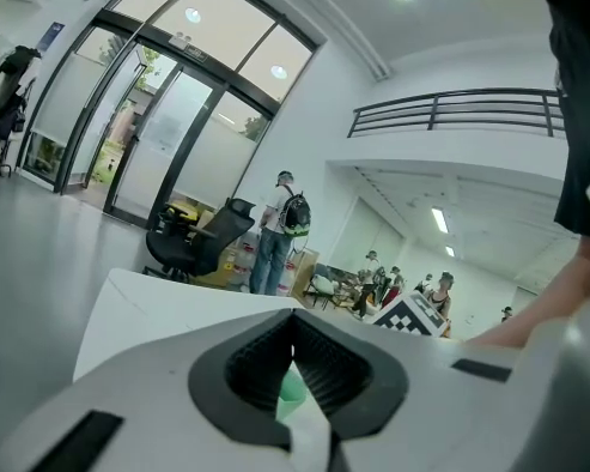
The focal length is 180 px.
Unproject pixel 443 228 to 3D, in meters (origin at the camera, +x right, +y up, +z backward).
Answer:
(3.033, 0.109, -3.113)

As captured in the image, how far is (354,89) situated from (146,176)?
13.417 ft

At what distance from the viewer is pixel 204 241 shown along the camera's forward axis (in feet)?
4.046

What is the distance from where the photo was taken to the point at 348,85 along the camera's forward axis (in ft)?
9.316

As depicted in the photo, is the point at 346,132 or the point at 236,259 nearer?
the point at 236,259

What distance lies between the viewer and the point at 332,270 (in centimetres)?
420.5

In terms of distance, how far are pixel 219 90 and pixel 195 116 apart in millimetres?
555

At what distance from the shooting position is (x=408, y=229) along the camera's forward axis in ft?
16.762

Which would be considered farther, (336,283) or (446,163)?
(336,283)

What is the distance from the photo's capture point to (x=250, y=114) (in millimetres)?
2483

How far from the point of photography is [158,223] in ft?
7.439

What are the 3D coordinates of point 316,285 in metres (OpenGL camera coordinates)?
(0.410, -0.952, -3.401)

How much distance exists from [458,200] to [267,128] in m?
3.286

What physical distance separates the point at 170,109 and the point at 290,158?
199.0cm

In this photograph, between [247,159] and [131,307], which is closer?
[131,307]

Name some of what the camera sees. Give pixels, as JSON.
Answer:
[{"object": "green cup", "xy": [291, 392]}]

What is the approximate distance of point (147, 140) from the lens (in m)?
1.883

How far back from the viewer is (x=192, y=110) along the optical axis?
6.679 ft
